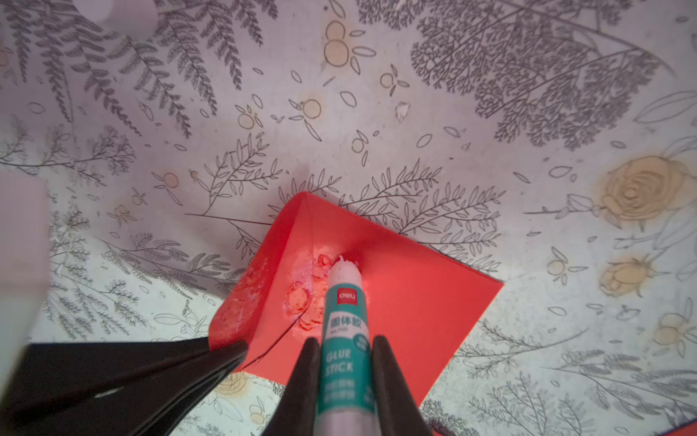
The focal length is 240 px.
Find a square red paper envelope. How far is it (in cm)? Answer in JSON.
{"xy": [429, 297], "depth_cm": 13.0}
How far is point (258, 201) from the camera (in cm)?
12.6
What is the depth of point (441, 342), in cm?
13.7
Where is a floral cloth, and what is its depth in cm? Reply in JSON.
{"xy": [492, 124], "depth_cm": 10.5}
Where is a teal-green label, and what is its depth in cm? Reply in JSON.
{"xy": [347, 377], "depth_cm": 7.0}
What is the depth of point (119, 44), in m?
0.11
